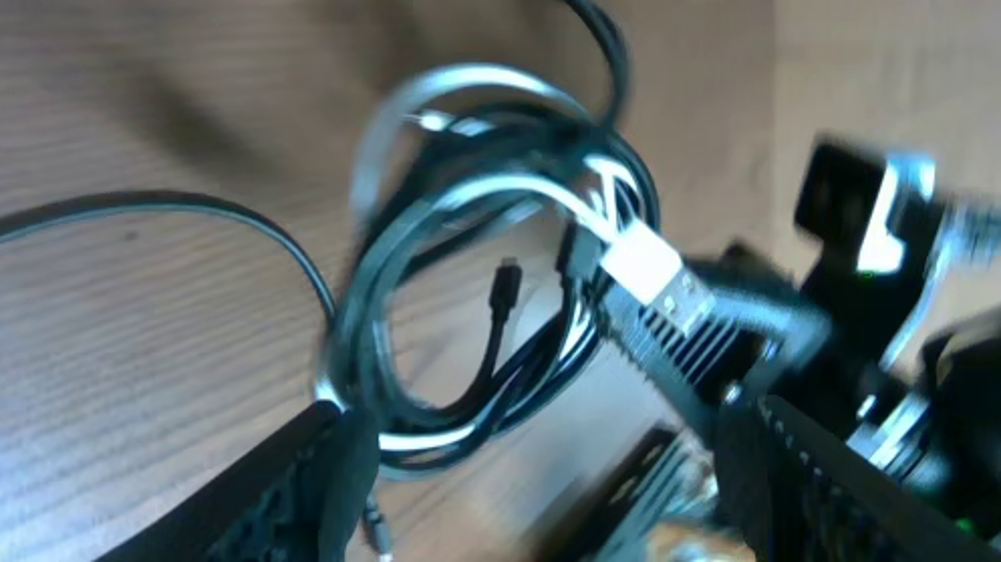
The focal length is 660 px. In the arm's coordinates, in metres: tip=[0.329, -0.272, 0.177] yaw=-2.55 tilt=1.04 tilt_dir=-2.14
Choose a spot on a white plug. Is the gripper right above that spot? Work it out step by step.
White plug: pixel (641, 264)
Where the gripper would land: (28, 273)
Offset right in the picture ≈ 0.112 m
Offset up in the picture ≈ 0.002 m
Picture right, in the arm's axes = (cos(yaw), sin(yaw)) = (cos(-2.55), sin(-2.55)) = (-0.830, -0.558)
Picture up, in the arm's axes = (-sin(yaw), cos(yaw)) = (0.558, -0.830)
Move = offset right · picture right + offset up · picture up = 0.112 · (-0.830, -0.558) + 0.002 · (0.558, -0.830) = (-0.092, -0.064) m
New position = tip + move = (0.329, -0.272) + (-0.092, -0.064) = (0.237, -0.336) m
Length of the move = √((-0.092)² + (-0.064)²) = 0.112 m
Lined up (within 0.02 m)? 0.112 ≥ 0.02, so no
